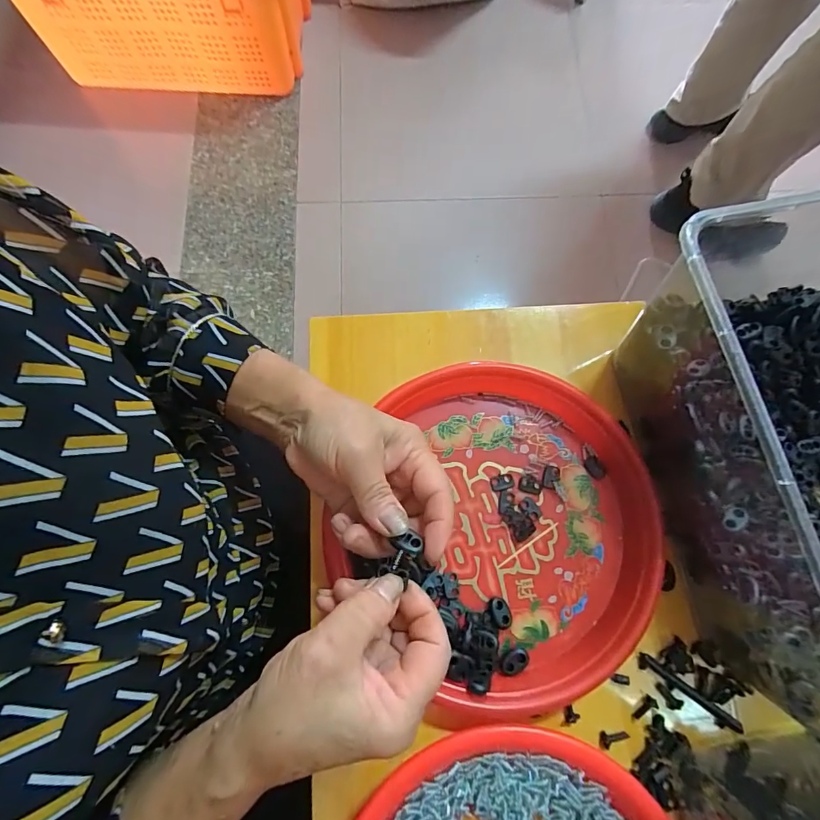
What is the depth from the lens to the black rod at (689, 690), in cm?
30.4
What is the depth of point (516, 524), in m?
0.31
